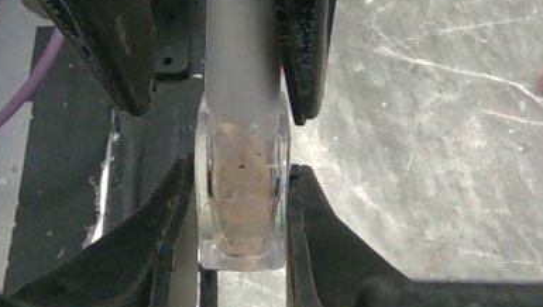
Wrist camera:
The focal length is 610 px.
Query: Compute the depth of the white cap at (241, 26) in camera coordinates. [mm]
Result: 116
Query: If I'm looking through this camera, how far away is the bottle at (241, 209), in mm?
Result: 110
Query: distance from camera to the spot at (515, 61), in mm?
Result: 449
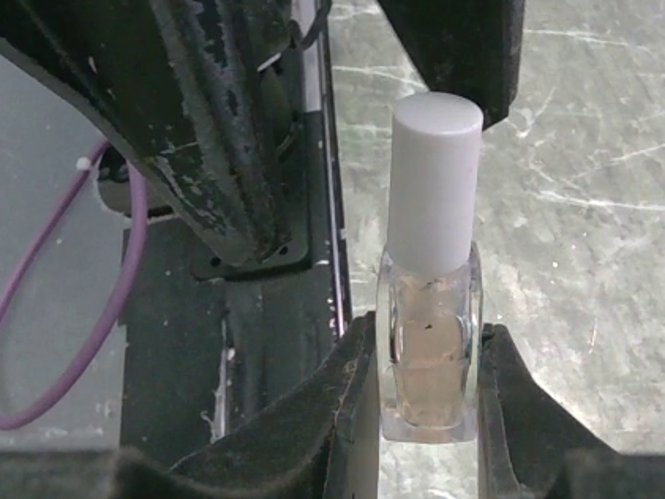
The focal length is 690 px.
Query: Compute the depth of the spot at (648, 446) in camera coordinates. [mm]
Result: 314
Query: If I'm looking through this camera, how far away is the spot at (75, 242), in mm?
Result: 457
Query: distance from camera to the spot at (51, 172), in mm?
Result: 491
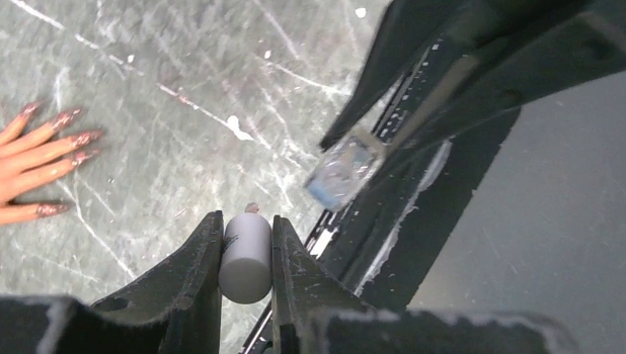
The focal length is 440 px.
Query: Compute the depth of the pointed reddish-pink nails at (84, 139) in camera coordinates. [mm]
Result: 419
Query: If I'm looking through this camera, how far away is the spot at (244, 353), in mm?
Result: 462
Query: distance from camera to the small white cylindrical cap at (245, 260), in mm?
Result: 117
